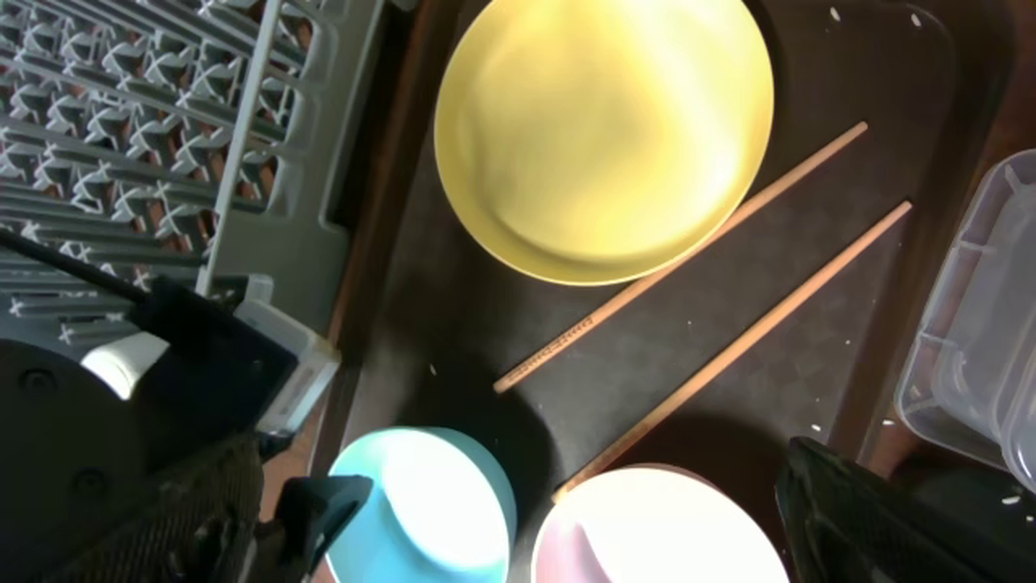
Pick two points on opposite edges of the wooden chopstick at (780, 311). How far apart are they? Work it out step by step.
Physical span: about 24.0 cm
Edges: (555, 501), (909, 204)
Span in pixels = sqrt((909 - 555)^2 + (501 - 204)^2) = 462 px
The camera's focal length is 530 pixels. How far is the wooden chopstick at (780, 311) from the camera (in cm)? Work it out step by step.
Distance from the camera = focal length * physical span / span in pixels = 530 * 24.0 / 462 = 27.5 cm
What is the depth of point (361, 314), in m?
0.355
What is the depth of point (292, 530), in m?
0.203
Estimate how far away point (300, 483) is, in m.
0.212
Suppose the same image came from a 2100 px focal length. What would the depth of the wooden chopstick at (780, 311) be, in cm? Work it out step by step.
Distance from the camera = focal length * physical span / span in pixels = 2100 * 24.0 / 462 = 109.1 cm
